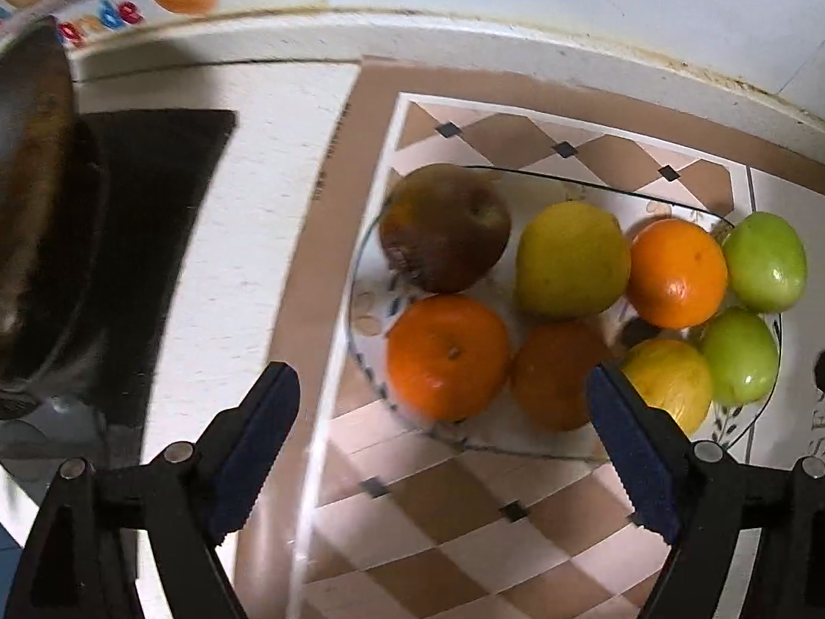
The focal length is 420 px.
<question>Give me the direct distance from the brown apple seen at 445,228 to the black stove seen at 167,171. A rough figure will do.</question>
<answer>25 cm</answer>
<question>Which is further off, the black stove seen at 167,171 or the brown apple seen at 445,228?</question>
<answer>the black stove</answer>
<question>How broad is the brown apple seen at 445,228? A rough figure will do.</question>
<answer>7 cm</answer>
